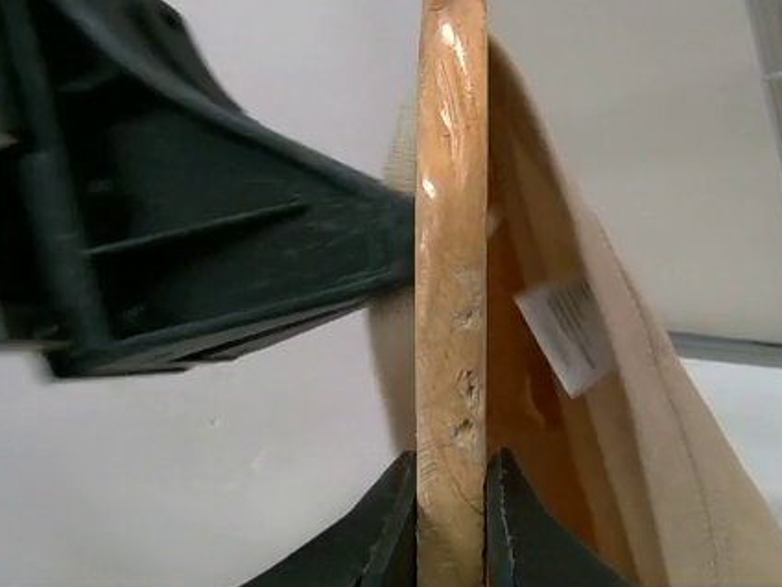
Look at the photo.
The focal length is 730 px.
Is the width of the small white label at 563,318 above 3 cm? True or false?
false
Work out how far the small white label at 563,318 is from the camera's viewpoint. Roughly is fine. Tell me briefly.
The small white label at 563,318 appears at a camera distance of 17 cm.
